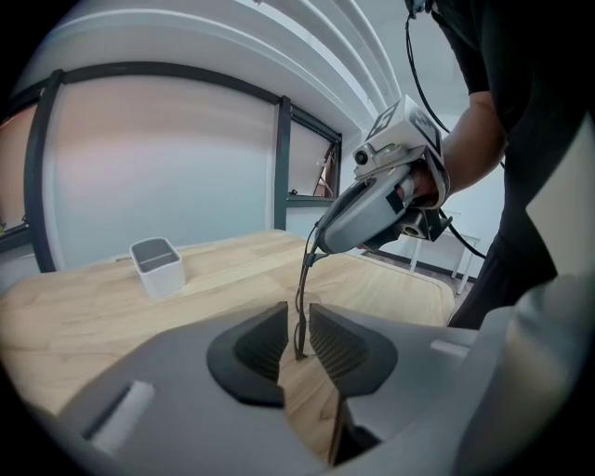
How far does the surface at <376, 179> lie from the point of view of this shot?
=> Approximately 12.3 cm
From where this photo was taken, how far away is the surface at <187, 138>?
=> Approximately 63.0 cm
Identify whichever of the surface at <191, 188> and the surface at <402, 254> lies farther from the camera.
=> The surface at <402, 254>
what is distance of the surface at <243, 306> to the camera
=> Approximately 22.4 cm
